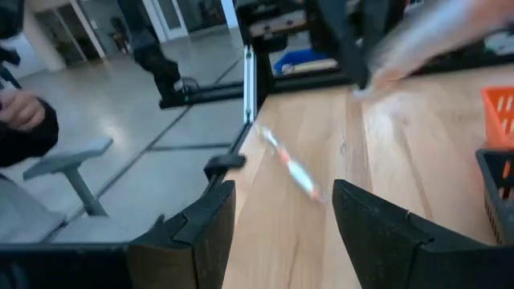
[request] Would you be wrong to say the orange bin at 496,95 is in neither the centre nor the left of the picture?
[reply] no
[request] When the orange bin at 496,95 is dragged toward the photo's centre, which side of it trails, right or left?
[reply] right
